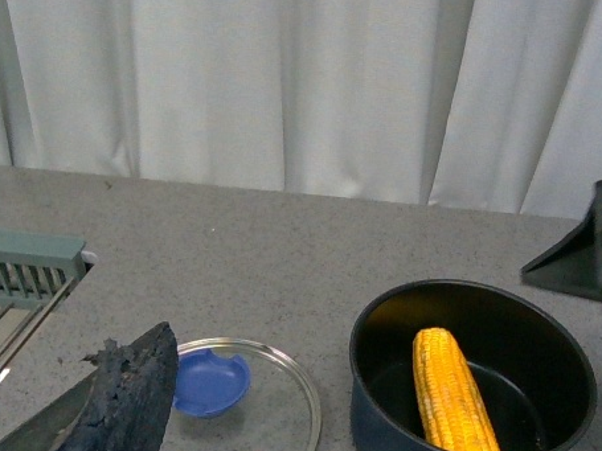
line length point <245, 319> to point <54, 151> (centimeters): 43.0
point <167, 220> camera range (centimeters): 67.3
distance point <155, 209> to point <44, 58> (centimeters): 22.7
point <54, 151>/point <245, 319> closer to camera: point <245, 319>
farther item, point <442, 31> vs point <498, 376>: point <442, 31>
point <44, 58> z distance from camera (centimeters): 68.5
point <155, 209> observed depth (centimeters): 69.5
